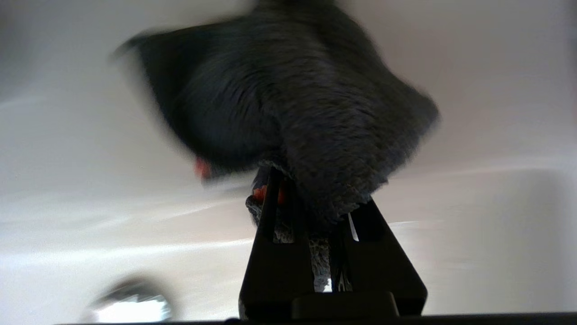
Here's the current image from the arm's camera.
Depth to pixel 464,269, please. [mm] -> Pixel 464,269 sits about 212 mm away.
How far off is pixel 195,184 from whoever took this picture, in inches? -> Around 9.2 in.
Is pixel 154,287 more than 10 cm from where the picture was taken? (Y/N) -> Y
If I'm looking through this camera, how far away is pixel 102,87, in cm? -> Somewhere near 22.4 cm.
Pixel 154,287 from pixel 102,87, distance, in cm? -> Looks like 16.5 cm.
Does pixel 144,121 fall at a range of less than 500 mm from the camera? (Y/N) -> Y
